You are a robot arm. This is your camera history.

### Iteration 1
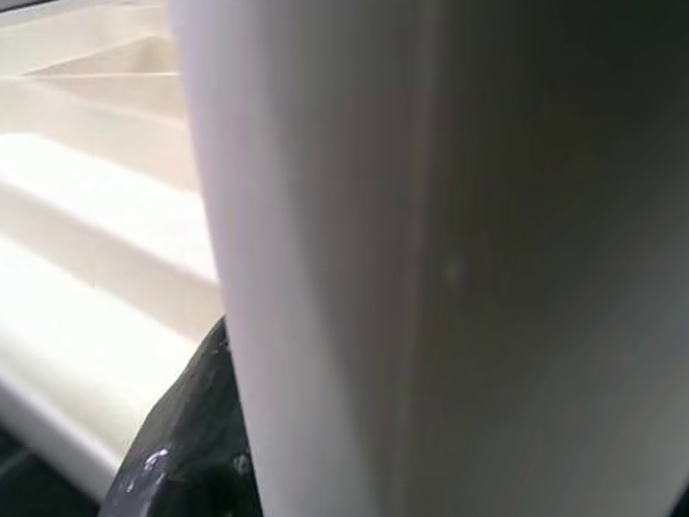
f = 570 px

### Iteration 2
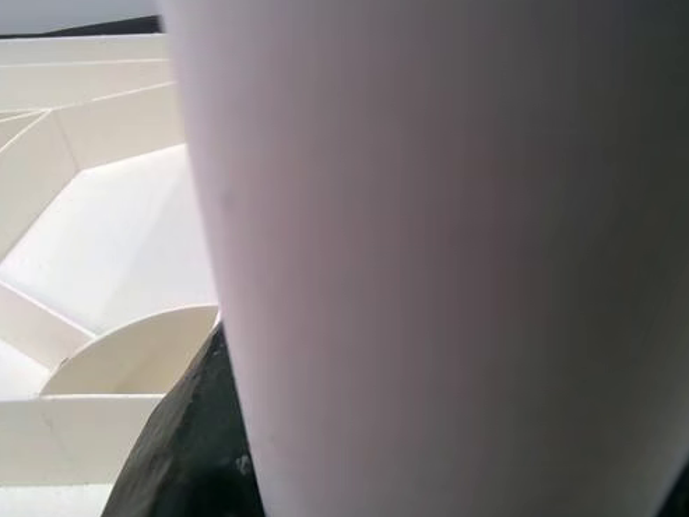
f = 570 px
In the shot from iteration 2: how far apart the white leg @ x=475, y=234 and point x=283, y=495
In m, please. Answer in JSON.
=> {"answer_m": 0.035}
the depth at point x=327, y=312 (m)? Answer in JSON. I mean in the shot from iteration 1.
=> {"answer_m": 0.060}
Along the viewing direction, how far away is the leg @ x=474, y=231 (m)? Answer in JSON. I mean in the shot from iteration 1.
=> {"answer_m": 0.051}
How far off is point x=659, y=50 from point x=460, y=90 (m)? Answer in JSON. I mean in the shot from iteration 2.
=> {"answer_m": 0.015}
